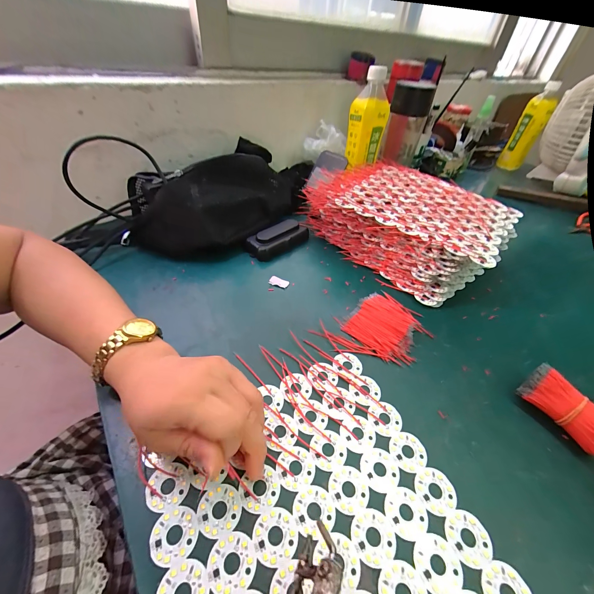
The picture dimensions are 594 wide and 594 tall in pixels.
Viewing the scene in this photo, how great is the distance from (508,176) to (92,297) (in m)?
1.05

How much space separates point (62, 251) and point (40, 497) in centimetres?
24.7

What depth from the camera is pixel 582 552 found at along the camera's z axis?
0.628 feet

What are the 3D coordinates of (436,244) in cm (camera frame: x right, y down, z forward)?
(17.7, -6.6, 34.2)

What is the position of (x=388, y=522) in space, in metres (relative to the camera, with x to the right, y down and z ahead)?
(0.067, 0.164, 0.197)

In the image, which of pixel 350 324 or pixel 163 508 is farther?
pixel 350 324

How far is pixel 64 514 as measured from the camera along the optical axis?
9.57 inches

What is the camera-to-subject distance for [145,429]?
7.34 inches

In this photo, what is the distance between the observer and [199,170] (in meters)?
0.40

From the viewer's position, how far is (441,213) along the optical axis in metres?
0.39

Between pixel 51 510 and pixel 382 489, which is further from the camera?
pixel 51 510

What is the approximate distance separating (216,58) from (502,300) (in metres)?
0.64

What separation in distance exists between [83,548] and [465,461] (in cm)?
33.0

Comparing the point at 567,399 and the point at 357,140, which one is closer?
the point at 567,399

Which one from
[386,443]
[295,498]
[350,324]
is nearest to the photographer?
[295,498]

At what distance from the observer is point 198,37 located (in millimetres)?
437

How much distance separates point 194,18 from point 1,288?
0.48m

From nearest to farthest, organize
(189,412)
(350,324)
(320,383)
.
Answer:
(189,412)
(320,383)
(350,324)

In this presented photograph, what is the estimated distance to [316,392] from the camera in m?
0.27

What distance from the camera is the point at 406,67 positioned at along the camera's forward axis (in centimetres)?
55.0

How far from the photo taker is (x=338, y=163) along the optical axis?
1.609ft

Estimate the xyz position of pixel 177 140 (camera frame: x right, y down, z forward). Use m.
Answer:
(-0.207, -0.271, 0.468)

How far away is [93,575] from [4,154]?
1.621 feet
